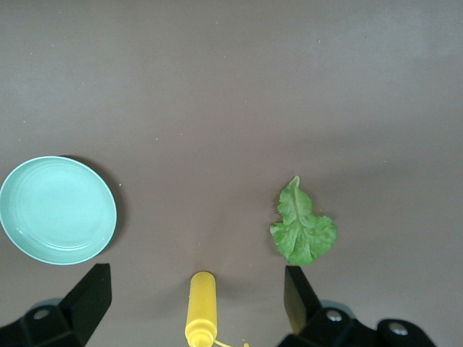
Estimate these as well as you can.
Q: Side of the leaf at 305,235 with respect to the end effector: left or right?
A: For the leaf at 305,235, it's right.
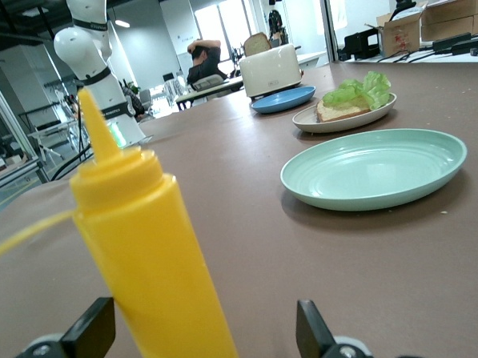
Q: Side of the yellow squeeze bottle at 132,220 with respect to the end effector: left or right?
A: For the yellow squeeze bottle at 132,220, it's left.
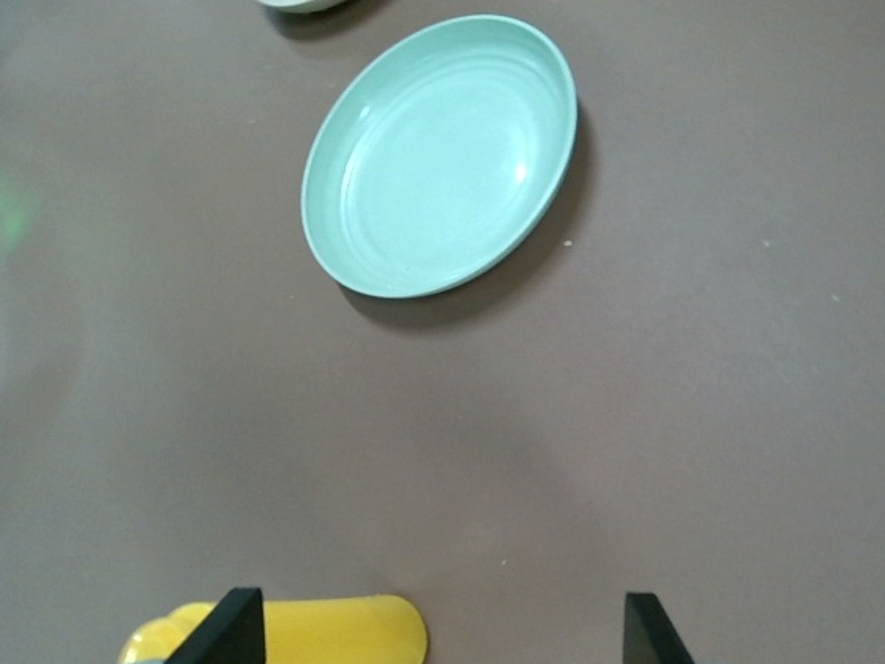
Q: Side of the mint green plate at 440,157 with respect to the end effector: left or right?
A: For the mint green plate at 440,157, it's left.
